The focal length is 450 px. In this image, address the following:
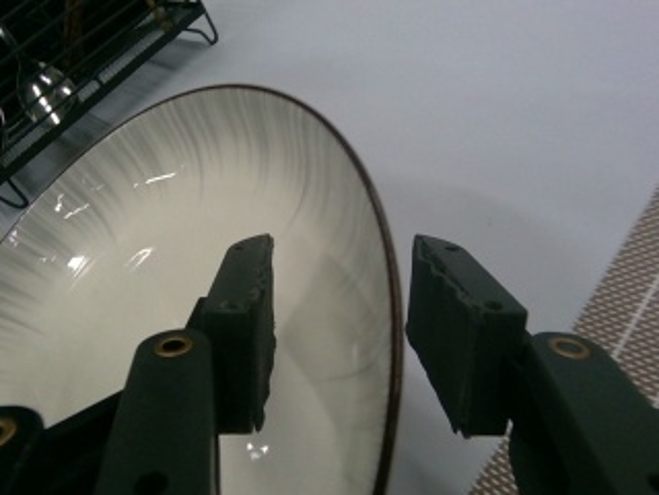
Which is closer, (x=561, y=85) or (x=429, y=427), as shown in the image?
(x=429, y=427)

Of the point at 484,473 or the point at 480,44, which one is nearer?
the point at 484,473

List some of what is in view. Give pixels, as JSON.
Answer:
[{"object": "black wire basket", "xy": [23, 71]}]

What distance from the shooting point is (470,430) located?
7.7cm

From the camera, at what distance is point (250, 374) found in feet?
0.249

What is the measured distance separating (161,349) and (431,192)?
142mm

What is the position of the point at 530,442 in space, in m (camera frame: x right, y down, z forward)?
(0.030, 0.029, 0.068)

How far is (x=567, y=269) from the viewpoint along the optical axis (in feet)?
0.489

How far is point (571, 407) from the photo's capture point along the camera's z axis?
0.058 meters

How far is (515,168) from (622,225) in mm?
44

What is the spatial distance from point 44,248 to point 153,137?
0.073 m

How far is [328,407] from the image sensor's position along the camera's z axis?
0.466 feet

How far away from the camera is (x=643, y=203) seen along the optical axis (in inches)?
6.08

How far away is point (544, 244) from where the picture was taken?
15.7cm

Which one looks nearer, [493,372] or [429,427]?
[493,372]

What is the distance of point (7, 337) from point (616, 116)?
10.54 inches

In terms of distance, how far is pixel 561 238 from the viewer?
0.513ft

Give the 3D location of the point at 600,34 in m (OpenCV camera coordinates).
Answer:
(0.124, -0.098, 0.212)
